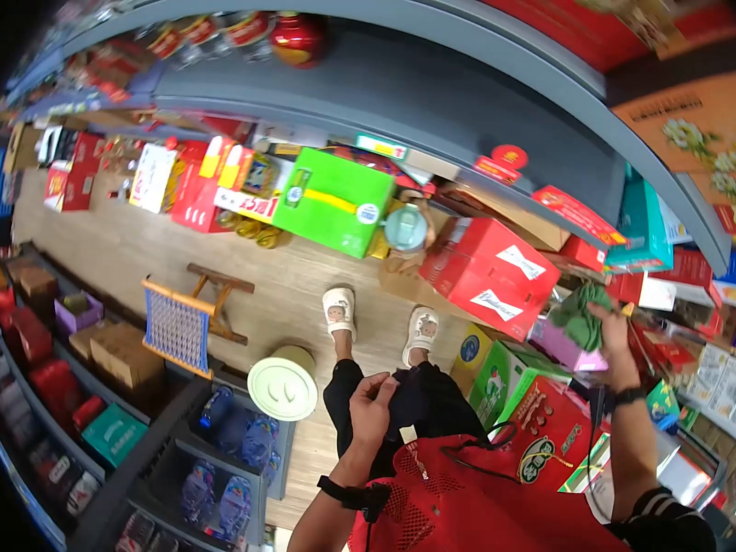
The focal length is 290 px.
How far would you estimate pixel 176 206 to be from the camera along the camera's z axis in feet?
2.511

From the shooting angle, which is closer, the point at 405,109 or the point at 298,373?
the point at 405,109

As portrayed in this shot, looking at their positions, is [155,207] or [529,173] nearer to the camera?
[529,173]

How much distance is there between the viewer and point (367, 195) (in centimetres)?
52.8

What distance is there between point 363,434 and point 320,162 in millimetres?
489

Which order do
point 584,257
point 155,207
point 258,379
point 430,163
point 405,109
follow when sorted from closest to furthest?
point 405,109 → point 430,163 → point 584,257 → point 155,207 → point 258,379

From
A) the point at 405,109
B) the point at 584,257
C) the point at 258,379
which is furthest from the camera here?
the point at 258,379

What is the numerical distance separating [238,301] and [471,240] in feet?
2.939

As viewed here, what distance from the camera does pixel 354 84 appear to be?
0.423m

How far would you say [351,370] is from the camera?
862 mm

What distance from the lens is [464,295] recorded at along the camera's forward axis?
0.506m

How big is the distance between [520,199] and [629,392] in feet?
1.418

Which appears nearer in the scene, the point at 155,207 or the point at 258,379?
the point at 155,207

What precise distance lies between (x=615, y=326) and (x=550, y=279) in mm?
201

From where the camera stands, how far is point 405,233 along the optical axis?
1.903 feet

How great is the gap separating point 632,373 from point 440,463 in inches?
13.24

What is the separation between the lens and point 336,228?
0.542 m

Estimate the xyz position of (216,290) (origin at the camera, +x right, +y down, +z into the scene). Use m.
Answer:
(-0.602, 0.054, 1.012)

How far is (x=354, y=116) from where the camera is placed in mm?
453

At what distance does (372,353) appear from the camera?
3.563 feet

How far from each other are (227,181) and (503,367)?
873 millimetres

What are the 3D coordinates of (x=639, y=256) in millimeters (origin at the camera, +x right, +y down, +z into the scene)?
(671, -53, 461)

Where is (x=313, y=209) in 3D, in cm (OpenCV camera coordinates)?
(-10.8, -13.0, 54.2)
